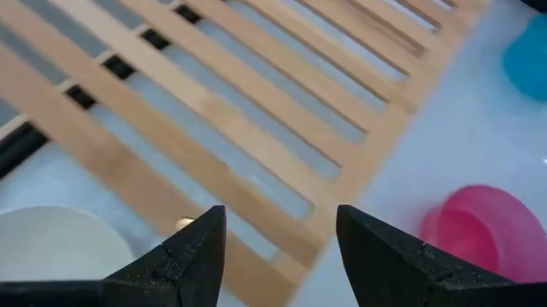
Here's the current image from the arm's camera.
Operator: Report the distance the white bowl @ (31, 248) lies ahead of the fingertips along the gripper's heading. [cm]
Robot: 12.2
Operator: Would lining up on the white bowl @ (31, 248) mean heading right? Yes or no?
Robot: no
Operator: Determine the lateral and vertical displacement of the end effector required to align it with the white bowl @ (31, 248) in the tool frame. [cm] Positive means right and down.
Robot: -19.8, 9.9
